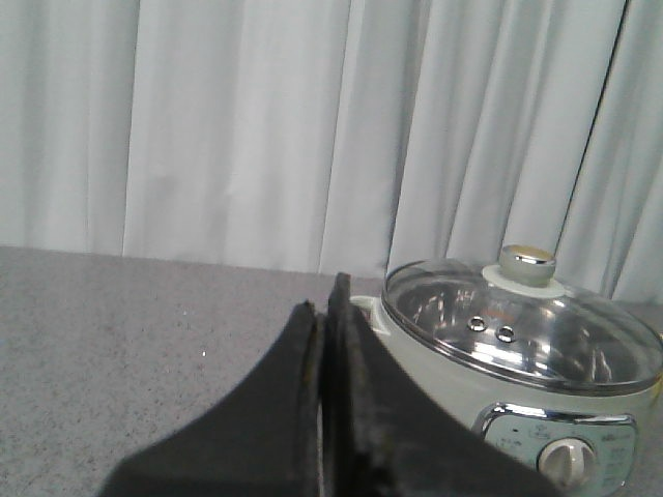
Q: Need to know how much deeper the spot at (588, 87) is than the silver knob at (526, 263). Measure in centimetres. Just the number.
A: 36
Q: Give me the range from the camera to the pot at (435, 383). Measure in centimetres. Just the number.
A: 38
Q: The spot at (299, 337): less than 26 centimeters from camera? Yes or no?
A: Yes.
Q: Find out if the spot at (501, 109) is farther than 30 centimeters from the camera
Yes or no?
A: Yes.
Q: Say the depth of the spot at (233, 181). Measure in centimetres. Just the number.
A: 80
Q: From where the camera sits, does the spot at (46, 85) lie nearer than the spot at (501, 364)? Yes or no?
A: No.
